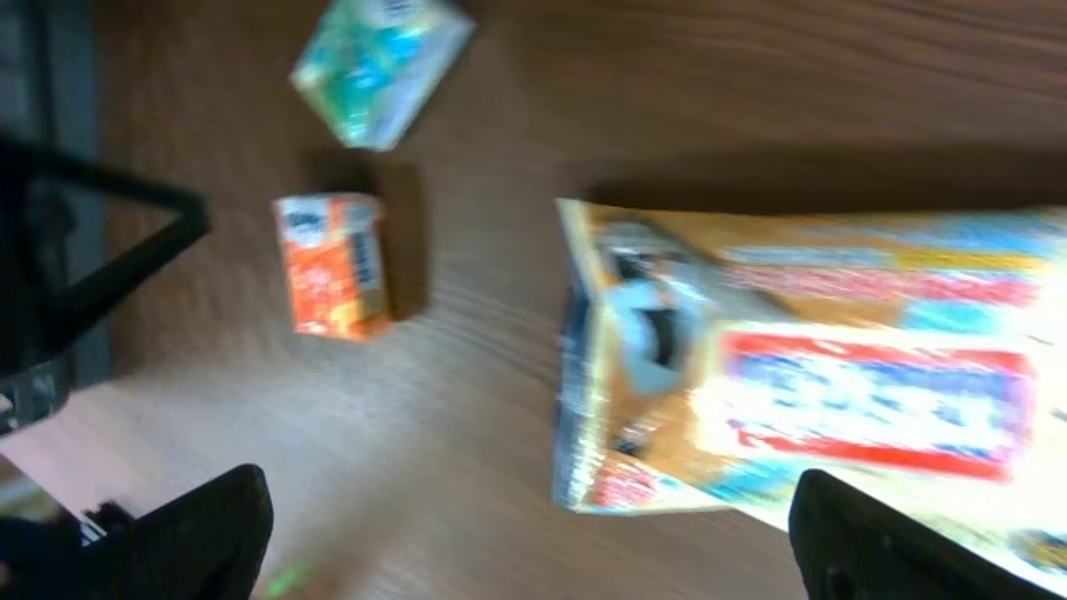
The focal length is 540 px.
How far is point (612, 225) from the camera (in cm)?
21.0
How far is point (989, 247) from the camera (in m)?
0.164
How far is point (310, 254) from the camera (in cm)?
27.5
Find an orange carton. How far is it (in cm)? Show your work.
Position in the image: (330, 222)
Edge pixels: (328, 196), (337, 337)
Apparent size = sqrt((337 - 328)^2 + (337 - 196)^2) = 141 px
Actual size: about 7.2 cm
Depth = focal length * actual size / apparent size = 540 * 7.2 / 141 = 27.6 cm
